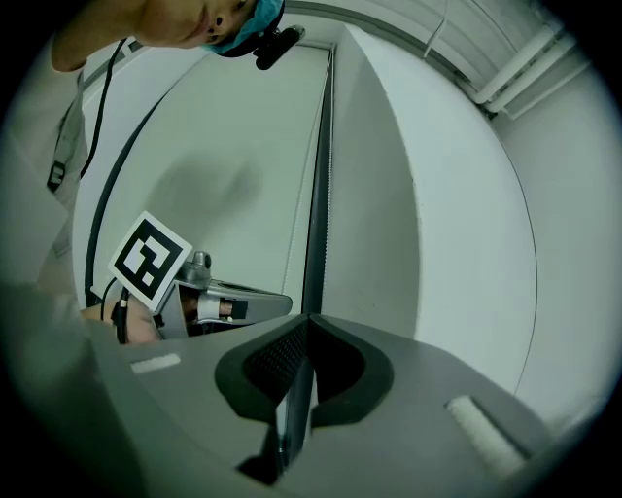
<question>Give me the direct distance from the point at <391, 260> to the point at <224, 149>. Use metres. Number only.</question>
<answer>0.351</answer>
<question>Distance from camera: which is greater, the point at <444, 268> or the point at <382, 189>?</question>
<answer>point at <382, 189></answer>
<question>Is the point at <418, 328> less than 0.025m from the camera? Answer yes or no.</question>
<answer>No</answer>
